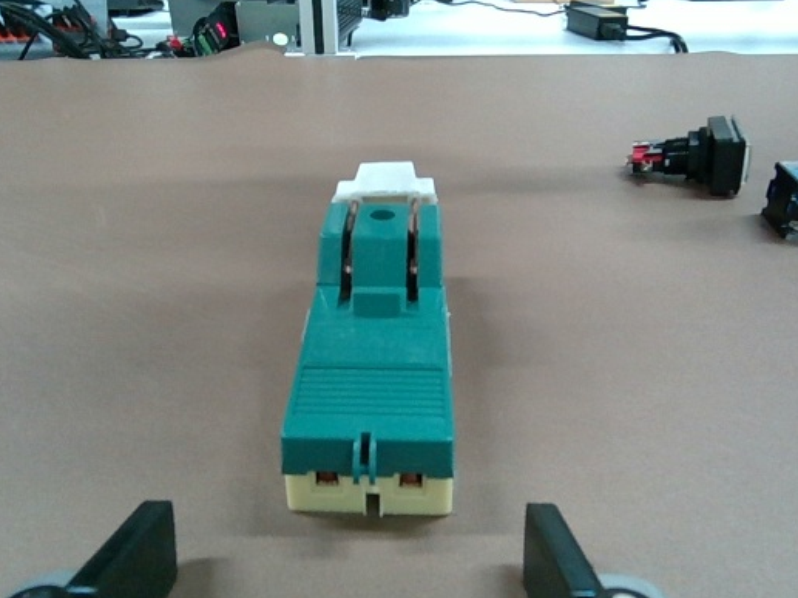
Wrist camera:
**The load switch at pixel 368,354 is how far from the camera (centimetres)? Leave out the unit.**
16.8

**Find the true width of the load switch at pixel 368,354. I need it in centimetres. Leave out the unit.**
4.2

